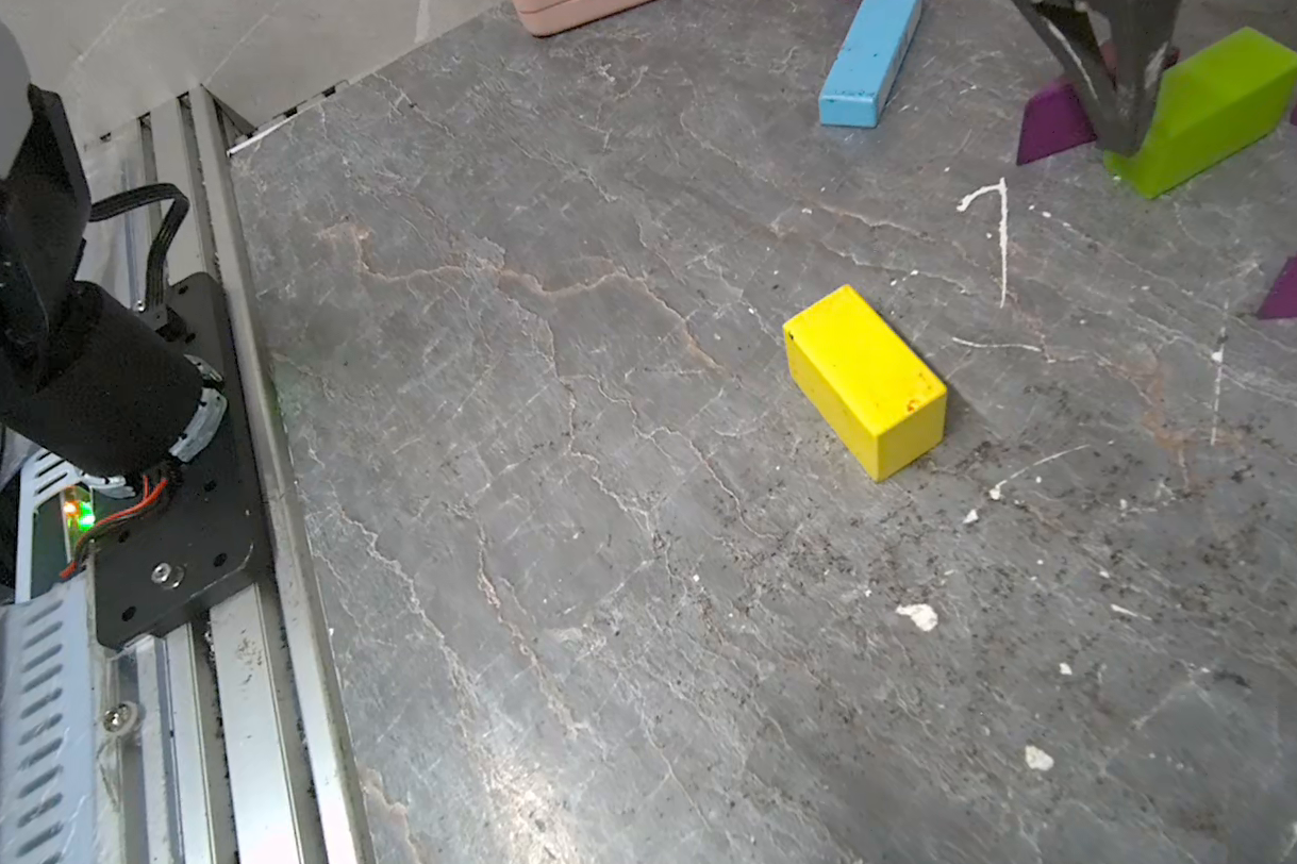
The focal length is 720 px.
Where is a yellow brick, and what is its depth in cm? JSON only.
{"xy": [869, 385], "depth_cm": 24.2}
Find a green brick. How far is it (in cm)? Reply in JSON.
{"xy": [1224, 97], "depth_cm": 27.2}
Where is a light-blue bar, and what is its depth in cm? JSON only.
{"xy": [891, 9], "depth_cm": 36.3}
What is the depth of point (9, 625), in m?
0.30
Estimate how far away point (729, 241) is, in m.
0.33
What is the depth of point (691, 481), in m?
0.27
